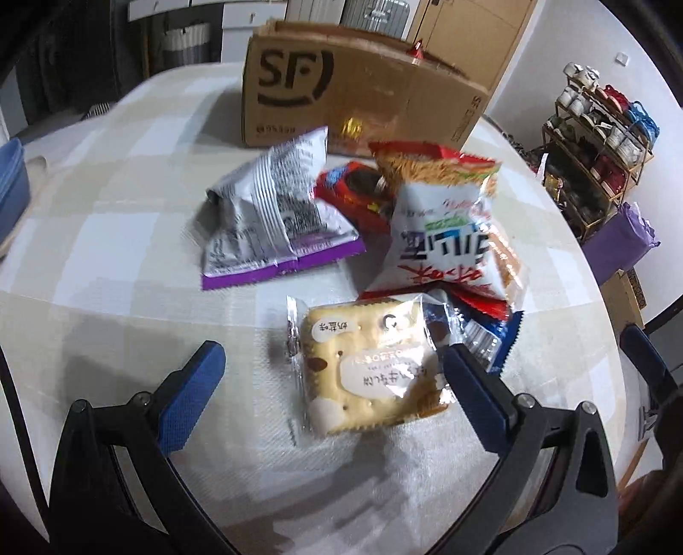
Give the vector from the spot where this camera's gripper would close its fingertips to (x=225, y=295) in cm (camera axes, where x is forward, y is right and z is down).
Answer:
(1.4, -6.4, -2.1)

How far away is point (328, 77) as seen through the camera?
0.547ft

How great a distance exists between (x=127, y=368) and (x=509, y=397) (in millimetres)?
182

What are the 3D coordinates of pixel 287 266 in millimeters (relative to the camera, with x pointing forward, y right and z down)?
(144, -26, -3)

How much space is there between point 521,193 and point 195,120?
45.4 centimetres

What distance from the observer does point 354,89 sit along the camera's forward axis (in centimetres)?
17.8

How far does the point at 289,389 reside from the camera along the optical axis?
0.415 feet

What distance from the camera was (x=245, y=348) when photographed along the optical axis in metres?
0.133

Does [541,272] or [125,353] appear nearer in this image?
[125,353]

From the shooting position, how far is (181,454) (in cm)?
9.3

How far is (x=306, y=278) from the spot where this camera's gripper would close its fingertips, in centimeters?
4.6

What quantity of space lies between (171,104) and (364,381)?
16.02 inches

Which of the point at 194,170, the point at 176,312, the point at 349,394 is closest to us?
the point at 349,394

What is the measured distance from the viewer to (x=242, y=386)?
0.123 metres

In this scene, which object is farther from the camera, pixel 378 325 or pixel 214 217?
pixel 214 217

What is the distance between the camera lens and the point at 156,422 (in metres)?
0.054

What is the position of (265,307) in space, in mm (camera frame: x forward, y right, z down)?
(147, -39, 20)

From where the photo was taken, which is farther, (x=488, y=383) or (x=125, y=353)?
(x=125, y=353)

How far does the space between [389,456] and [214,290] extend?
139 millimetres

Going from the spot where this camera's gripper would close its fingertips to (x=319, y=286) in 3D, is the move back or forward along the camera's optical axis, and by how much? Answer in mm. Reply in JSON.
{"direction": "forward", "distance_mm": 28}

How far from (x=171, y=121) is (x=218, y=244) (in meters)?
0.233

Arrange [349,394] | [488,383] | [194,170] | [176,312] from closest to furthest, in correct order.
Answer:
[488,383] → [349,394] → [176,312] → [194,170]

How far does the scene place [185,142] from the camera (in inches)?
8.39

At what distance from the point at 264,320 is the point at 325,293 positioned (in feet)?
0.131

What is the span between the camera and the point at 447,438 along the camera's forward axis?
0.123 metres

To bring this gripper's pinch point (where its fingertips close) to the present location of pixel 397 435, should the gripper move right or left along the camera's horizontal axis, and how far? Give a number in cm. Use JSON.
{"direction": "right", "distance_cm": 3.5}

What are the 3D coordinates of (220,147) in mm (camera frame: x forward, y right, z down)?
(214, -109, -120)
